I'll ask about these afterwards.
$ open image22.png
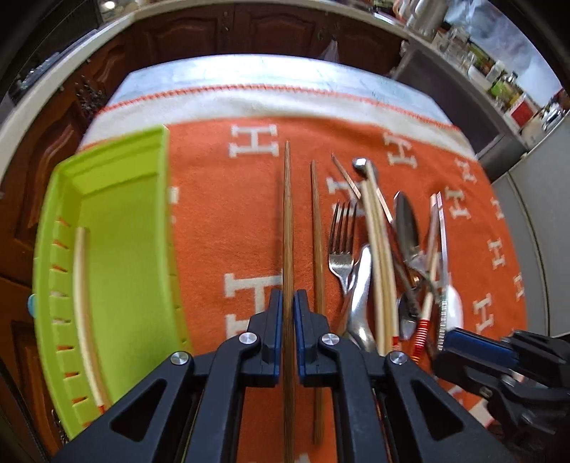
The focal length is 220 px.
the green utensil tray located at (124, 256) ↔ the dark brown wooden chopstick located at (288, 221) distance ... 0.131 m.
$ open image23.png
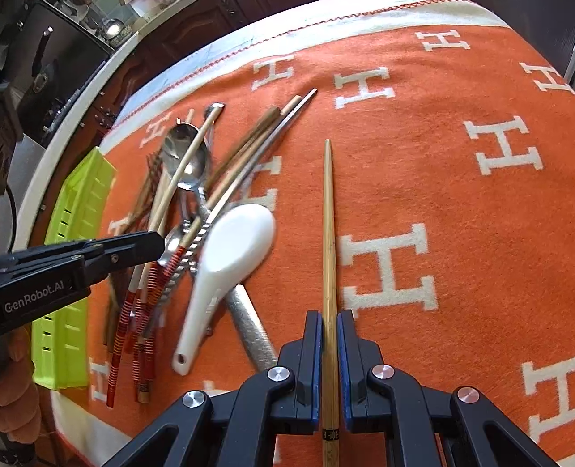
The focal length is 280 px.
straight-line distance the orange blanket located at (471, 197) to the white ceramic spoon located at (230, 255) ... 0.138 m.
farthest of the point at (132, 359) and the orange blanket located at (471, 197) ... The point at (132, 359).
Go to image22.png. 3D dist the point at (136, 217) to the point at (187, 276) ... 0.068 m.
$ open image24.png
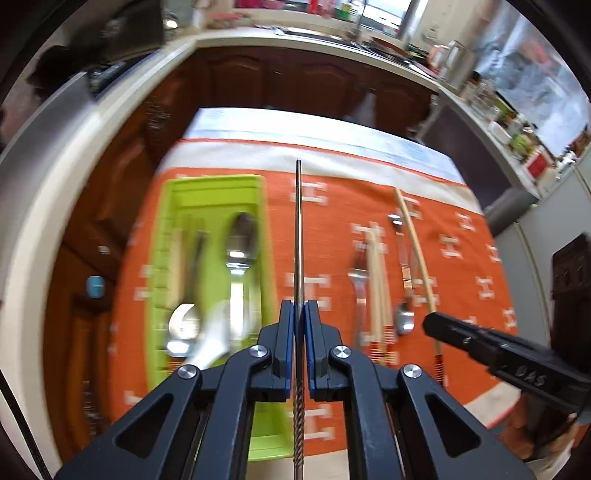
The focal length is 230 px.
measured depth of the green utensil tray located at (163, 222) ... 0.218 m.
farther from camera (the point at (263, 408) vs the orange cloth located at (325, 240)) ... The orange cloth located at (325, 240).
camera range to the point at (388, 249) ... 0.303 m.
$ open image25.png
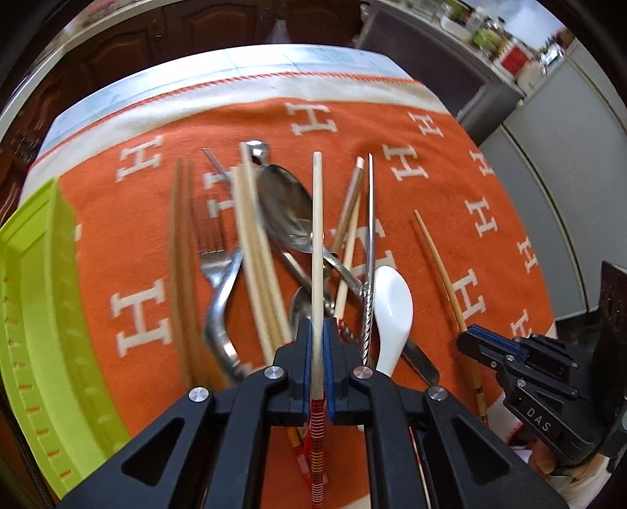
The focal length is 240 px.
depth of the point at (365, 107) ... 0.244 m.
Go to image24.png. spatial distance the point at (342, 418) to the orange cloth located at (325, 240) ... 0.218 m.
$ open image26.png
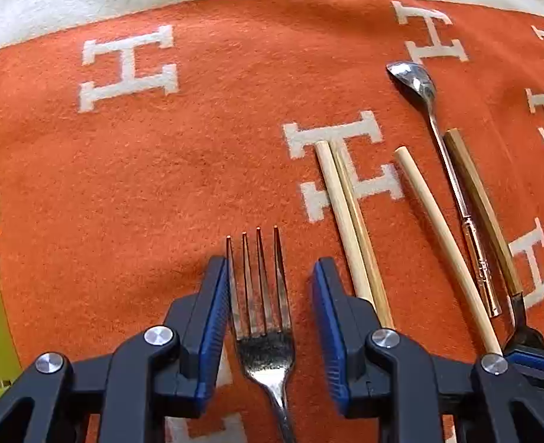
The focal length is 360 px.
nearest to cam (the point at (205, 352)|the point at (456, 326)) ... The point at (205, 352).
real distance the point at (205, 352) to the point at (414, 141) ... 0.135 m.
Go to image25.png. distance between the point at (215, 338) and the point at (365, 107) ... 0.289 m.
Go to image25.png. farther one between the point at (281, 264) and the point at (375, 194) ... The point at (375, 194).
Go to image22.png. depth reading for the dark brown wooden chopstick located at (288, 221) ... 0.159 m.
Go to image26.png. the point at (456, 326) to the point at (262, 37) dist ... 0.164 m.
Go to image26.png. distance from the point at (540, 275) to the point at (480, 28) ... 0.176 m.
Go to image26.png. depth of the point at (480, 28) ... 0.204 m.
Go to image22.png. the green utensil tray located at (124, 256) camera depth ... 0.136 m.
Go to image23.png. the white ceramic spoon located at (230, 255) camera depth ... 0.153 m.
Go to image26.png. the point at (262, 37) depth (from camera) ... 0.165 m.
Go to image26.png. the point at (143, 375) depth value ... 0.070 m.
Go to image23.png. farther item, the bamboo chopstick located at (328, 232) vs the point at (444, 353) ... The bamboo chopstick located at (328, 232).
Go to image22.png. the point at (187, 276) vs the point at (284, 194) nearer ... The point at (187, 276).
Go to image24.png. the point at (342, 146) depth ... 0.404 m.
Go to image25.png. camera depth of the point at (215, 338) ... 0.128 m.
